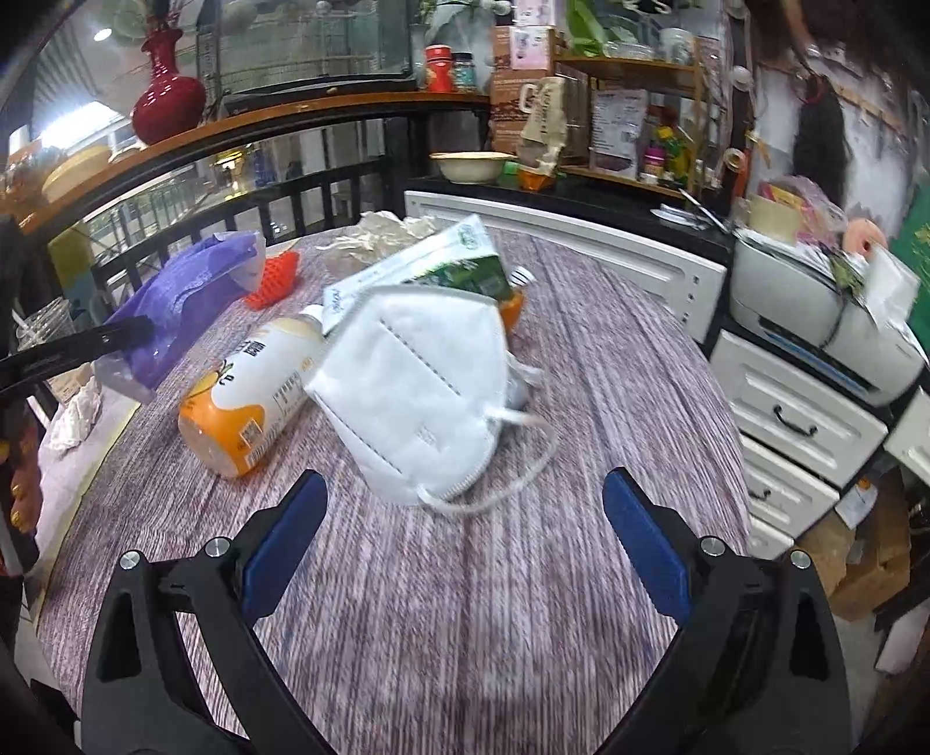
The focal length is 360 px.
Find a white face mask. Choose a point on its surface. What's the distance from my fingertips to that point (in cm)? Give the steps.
Where the fingertips would meet: pixel (470, 474), depth ≈ 12.9 cm
White face mask: pixel (408, 381), depth ≈ 17.1 cm
Ahead = object depth − fingertip depth = 17.1 − 12.9 = 4.2 cm
Right of the fingertips ≈ -3.0 cm
Down from the fingertips ≈ -3.4 cm
Straight-line distance = √(ahead² + right² + down²) = √(4.2² + (-3.0)² + (-3.4)²) = 6.2 cm
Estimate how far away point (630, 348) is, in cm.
29.1
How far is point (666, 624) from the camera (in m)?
0.121
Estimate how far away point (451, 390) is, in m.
0.174
